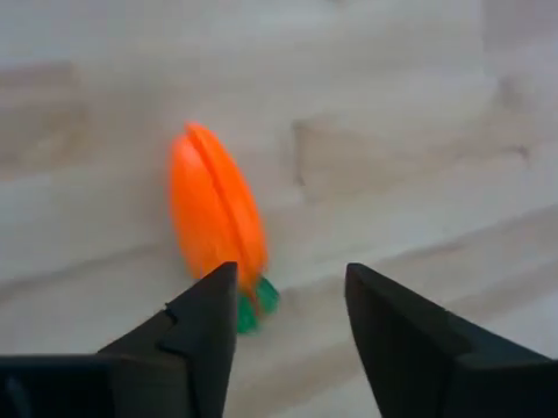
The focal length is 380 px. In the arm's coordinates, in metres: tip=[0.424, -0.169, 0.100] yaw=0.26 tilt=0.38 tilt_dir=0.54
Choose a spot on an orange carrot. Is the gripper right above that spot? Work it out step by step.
Orange carrot: pixel (217, 226)
Spot straight below the gripper: (241, 232)
Offset right in the image: about -0.009 m
Offset up in the image: about 0.004 m
Image right, in the arm's axes = (cos(yaw), sin(yaw)) = (cos(0.26), sin(0.26)) = (0.966, 0.257)
Image up, in the arm's axes = (-sin(yaw), cos(yaw)) = (-0.257, 0.966)
Move = offset right * image right + offset up * image up = -0.009 * (0.966, 0.257) + 0.004 * (-0.257, 0.966) = (-0.010, 0.002) m
Goal = tip + move = (0.424, -0.169) + (-0.010, 0.002) = (0.414, -0.167) m
Length of the move = sqrt((-0.010)^2 + 0.002^2) = 0.010 m
Lined up (within 0.02 m)? 0.010 < 0.02, so yes
